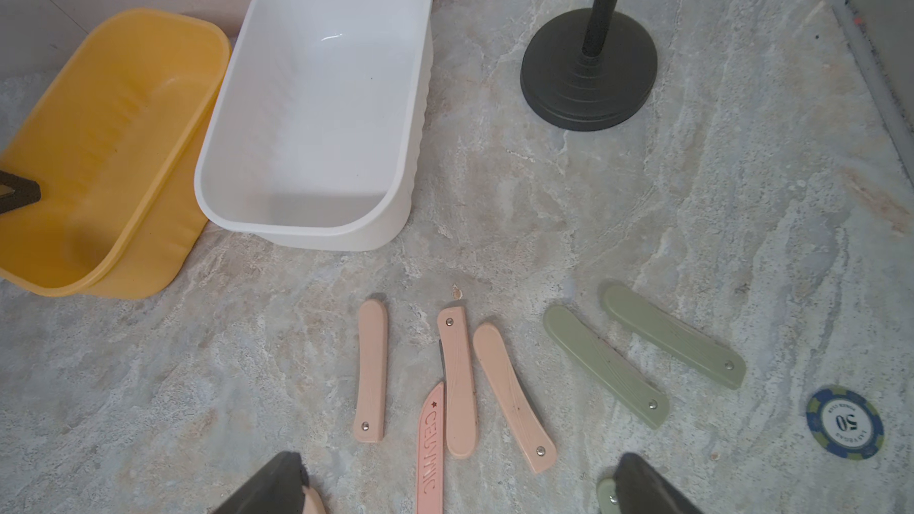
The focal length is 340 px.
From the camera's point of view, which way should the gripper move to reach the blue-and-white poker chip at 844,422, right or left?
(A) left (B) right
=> (B) right
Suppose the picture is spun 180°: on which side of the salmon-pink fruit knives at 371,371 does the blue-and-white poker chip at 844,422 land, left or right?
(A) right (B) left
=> (B) left
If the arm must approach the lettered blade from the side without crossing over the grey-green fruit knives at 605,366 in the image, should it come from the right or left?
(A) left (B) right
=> (A) left
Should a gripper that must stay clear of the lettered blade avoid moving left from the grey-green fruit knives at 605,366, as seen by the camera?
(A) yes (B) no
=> (A) yes
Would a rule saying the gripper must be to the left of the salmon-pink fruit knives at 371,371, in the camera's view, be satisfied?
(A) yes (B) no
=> (B) no
